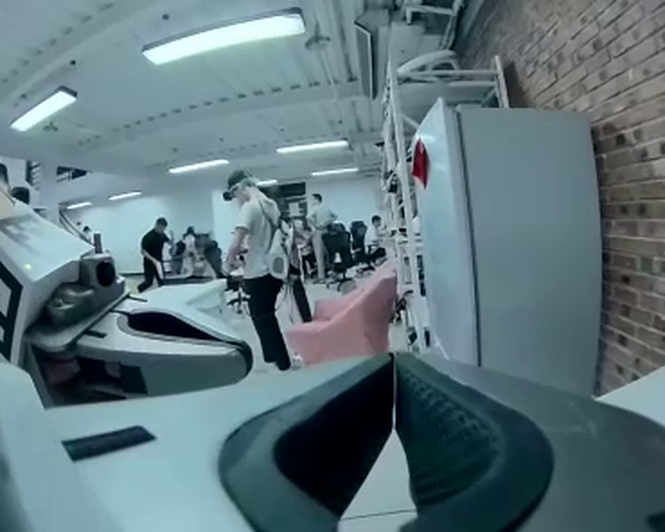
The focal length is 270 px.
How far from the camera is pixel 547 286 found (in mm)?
675

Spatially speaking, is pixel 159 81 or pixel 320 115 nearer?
pixel 159 81

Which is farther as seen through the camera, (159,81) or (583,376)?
(159,81)

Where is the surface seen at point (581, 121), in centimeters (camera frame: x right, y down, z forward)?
(79.3, -45.3, 55.3)

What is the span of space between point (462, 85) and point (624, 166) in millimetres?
921

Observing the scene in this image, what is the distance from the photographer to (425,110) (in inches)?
54.57

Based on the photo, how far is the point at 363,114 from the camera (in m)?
3.10

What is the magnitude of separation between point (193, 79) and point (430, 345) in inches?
131.33

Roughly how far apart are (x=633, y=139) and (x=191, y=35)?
7.827ft

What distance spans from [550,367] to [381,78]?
2.71 meters

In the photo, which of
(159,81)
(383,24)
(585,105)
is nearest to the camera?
(585,105)

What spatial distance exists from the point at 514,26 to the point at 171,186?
480.6cm

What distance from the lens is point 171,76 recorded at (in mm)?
2317

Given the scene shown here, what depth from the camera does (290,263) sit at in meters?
1.97

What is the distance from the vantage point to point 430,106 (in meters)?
1.35

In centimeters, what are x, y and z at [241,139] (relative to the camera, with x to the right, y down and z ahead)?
(-134.9, -173.2, 358.9)

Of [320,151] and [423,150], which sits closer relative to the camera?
[423,150]

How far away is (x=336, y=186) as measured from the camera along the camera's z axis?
3.92m

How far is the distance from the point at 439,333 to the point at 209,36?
7.262 feet

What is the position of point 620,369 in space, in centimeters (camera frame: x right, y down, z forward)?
(100.2, 44.3, 62.7)

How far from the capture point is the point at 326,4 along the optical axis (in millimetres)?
1528

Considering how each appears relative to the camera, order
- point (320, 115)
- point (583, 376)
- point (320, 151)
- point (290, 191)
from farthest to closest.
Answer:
point (290, 191) > point (320, 151) > point (320, 115) > point (583, 376)

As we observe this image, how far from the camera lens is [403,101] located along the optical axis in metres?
1.28
